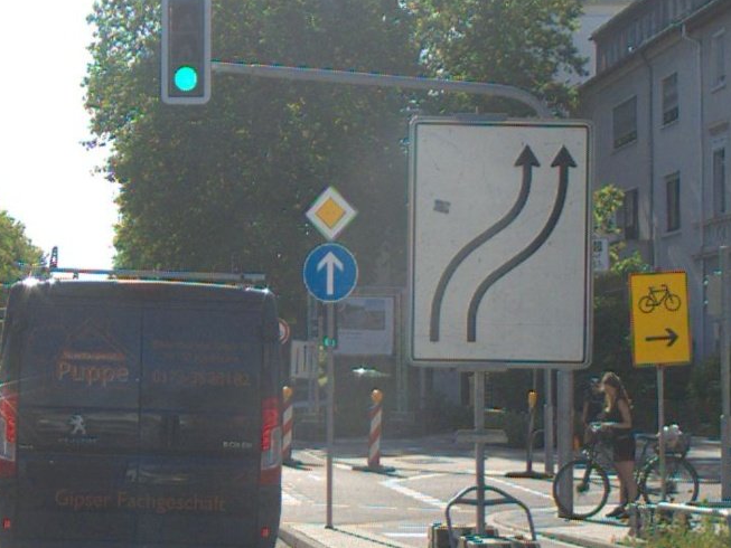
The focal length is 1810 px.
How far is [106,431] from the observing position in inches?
473

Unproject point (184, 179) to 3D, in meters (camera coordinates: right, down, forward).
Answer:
(-6.42, -3.21, 63.78)

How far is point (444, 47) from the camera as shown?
67.2m

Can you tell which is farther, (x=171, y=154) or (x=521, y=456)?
(x=171, y=154)

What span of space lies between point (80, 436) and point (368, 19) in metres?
54.0

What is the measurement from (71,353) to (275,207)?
51.3 metres

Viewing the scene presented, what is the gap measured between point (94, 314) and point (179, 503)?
4.39 feet

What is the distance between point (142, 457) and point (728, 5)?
41.8m

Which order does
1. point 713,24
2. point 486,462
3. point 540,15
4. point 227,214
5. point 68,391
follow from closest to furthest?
point 68,391 < point 486,462 < point 713,24 < point 227,214 < point 540,15

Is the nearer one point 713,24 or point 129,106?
point 713,24

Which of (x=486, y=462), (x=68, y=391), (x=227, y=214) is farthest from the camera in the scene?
(x=227, y=214)

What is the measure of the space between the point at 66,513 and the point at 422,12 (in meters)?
58.6

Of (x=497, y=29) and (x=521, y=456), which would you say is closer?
(x=521, y=456)

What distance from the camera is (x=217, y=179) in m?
63.7

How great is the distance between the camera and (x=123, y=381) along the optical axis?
1206 centimetres

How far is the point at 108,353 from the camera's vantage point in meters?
12.1

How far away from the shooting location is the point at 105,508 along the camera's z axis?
12.1m

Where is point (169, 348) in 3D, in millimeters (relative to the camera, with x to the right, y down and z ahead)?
(-1322, 478, 12158)

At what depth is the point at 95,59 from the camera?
65634 millimetres

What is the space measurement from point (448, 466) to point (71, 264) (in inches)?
947

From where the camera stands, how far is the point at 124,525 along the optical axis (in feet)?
39.4

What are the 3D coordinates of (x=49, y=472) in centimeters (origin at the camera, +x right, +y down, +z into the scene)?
(-211, 127, 1197)

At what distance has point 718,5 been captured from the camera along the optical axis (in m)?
51.9
